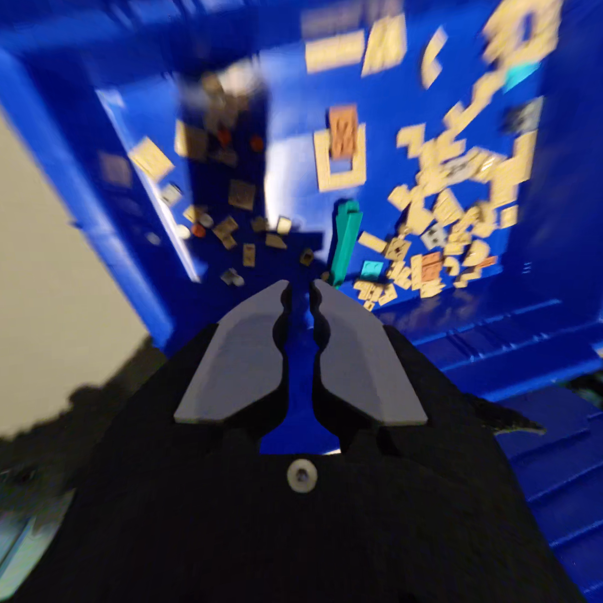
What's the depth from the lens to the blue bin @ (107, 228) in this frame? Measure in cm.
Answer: Approx. 11.9 cm
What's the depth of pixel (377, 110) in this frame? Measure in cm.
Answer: Approx. 15.6 cm
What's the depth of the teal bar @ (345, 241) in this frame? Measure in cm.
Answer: Approx. 17.9 cm
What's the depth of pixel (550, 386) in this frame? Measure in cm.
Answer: Approx. 32.3 cm
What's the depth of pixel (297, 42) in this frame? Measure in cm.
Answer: Approx. 13.2 cm
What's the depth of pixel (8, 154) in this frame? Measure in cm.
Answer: Approx. 13.9 cm
